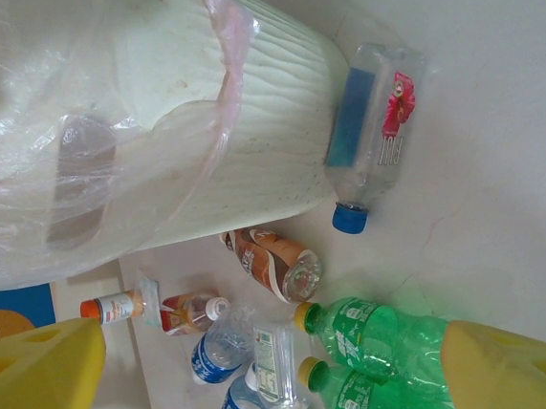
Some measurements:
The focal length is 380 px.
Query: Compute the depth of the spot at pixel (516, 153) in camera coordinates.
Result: Approximately 27.5 centimeters
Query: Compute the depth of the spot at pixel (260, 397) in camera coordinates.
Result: Approximately 41.3 centimeters
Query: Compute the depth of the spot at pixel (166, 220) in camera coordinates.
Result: Approximately 25.5 centimeters
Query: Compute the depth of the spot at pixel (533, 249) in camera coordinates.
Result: Approximately 27.2 centimeters
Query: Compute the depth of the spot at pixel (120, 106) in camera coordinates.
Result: Approximately 19.1 centimeters
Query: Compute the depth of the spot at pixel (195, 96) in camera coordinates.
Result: Approximately 22.4 centimeters
